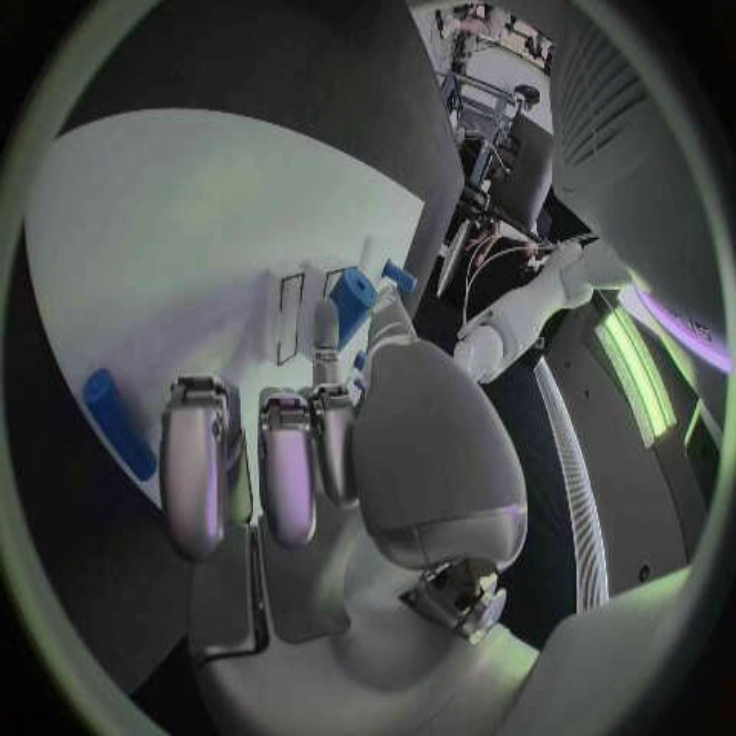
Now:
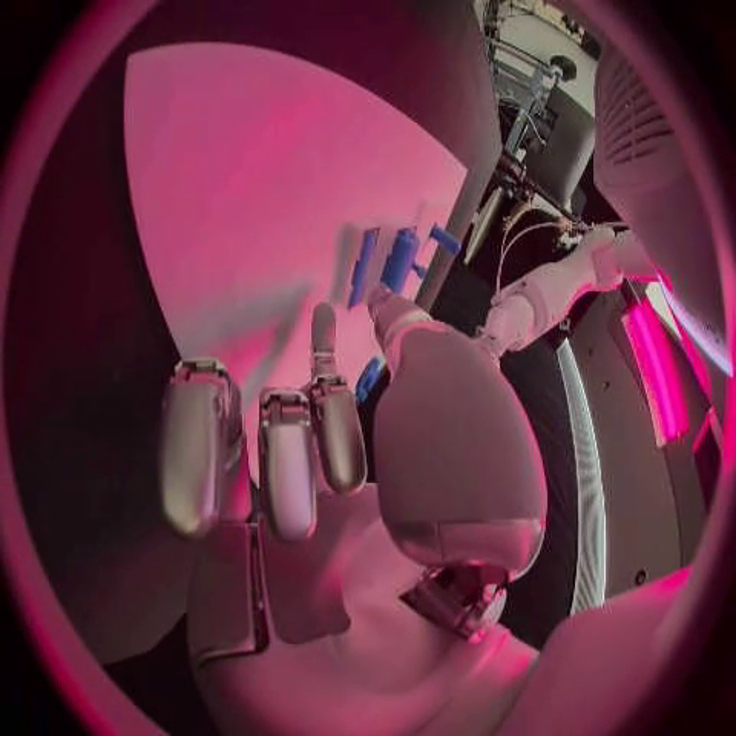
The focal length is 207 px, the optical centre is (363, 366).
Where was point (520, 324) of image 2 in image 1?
[489, 355]
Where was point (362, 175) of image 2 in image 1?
[280, 221]
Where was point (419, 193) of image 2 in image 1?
[362, 232]
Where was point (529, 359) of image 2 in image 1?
[505, 383]
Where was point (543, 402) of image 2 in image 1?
[523, 422]
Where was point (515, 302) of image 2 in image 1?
[483, 334]
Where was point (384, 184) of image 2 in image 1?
[311, 227]
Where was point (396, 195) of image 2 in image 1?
[331, 237]
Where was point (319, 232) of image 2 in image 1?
[232, 290]
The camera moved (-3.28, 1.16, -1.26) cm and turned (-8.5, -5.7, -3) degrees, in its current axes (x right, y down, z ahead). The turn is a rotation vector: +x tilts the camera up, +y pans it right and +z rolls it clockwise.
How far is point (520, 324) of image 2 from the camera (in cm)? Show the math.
Match in image 1: (489, 355)
Lens distortion: too large to triangulate
Estimated depth ≈ 33.3 cm
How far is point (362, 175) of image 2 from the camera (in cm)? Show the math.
Match in image 1: (280, 221)
Lens distortion: too large to triangulate
Estimated depth ≈ 10.6 cm
